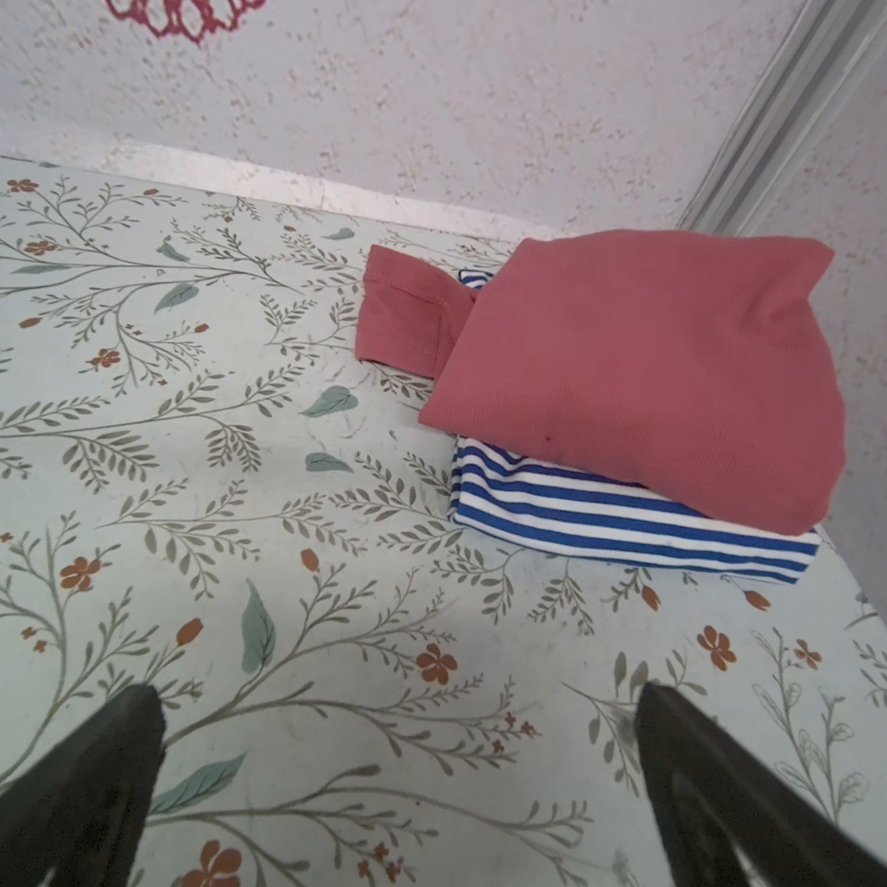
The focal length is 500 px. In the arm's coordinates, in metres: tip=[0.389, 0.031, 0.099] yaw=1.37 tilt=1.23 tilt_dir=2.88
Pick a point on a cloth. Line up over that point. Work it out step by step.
Cloth: at (636, 361)
Spot straight below the gripper: (352, 803)
Error right in the image ~ 0.107 m
Error up in the image ~ 0.138 m
Image right, in the arm's axes = (cos(yaw), sin(yaw)) = (cos(1.37), sin(1.37)) = (0.199, 0.980)
Image up, in the arm's axes = (-sin(yaw), cos(yaw)) = (-0.980, 0.199)
Move = error right * image right + error up * image up = 0.107 * (0.199, 0.980) + 0.138 * (-0.980, 0.199) = (-0.114, 0.132) m
Target = tip + move = (0.389, 0.031) + (-0.114, 0.132) = (0.275, 0.163) m
Length of the move = sqrt((-0.114)**2 + 0.132**2) = 0.174 m
Lined up already (within 0.02 m)? 0.174 >= 0.02, so no
